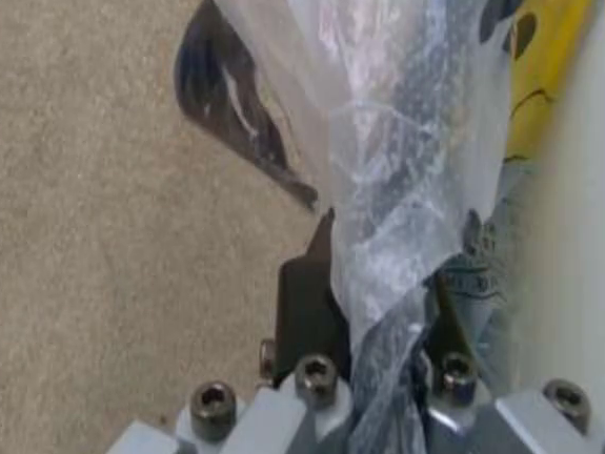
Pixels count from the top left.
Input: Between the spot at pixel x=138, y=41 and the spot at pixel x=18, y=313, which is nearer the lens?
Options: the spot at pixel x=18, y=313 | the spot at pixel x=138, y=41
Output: the spot at pixel x=18, y=313
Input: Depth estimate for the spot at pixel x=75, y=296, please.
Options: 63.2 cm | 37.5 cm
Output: 37.5 cm
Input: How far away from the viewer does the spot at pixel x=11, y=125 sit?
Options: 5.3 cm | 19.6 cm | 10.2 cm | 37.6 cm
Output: 37.6 cm
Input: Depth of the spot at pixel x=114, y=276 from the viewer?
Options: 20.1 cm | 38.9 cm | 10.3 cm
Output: 38.9 cm
